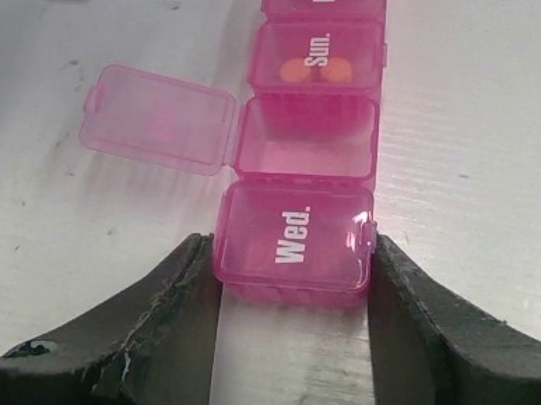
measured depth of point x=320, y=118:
0.153 m.
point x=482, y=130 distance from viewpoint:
0.167 m.
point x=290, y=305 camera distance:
0.152 m.
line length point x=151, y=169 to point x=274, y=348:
0.070 m.
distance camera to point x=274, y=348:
0.148 m.
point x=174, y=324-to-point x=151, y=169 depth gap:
0.087 m.
